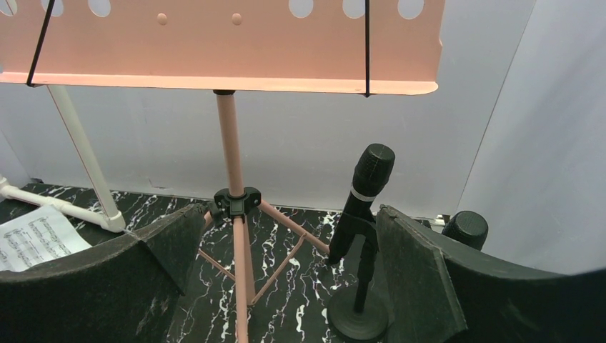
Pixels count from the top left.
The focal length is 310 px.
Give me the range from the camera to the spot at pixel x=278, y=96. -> 27.1 inches
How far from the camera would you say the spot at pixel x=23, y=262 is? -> 24.9 inches
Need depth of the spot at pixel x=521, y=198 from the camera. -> 20.4 inches
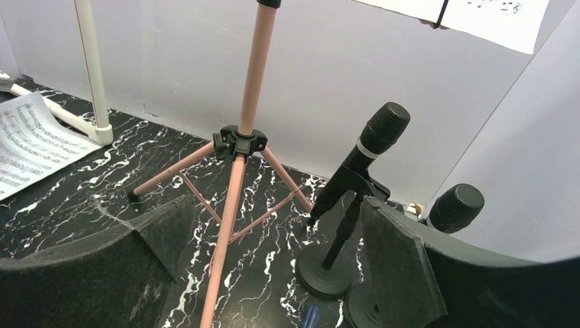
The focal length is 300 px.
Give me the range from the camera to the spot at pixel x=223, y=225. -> 14.5 inches
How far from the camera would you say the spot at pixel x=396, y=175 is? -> 30.5 inches
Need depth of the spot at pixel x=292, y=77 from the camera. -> 27.3 inches
